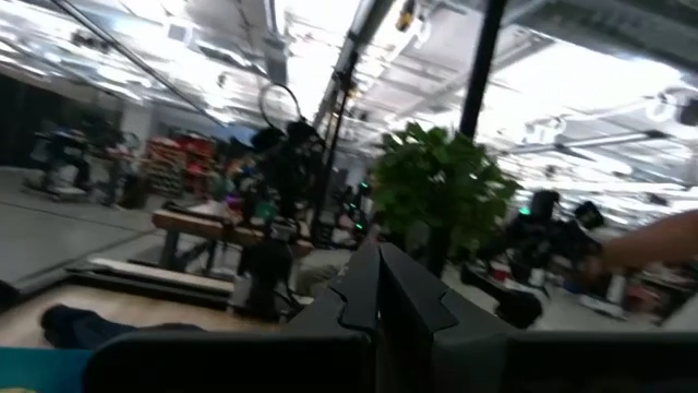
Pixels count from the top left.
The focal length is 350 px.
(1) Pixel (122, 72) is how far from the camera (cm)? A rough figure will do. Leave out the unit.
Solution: 502
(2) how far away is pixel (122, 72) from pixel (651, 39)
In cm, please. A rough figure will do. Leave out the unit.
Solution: 615
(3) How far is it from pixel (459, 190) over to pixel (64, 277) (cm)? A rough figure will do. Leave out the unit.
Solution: 74
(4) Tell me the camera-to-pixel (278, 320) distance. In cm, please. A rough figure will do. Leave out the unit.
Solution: 73
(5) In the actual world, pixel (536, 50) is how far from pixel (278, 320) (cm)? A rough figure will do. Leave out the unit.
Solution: 396
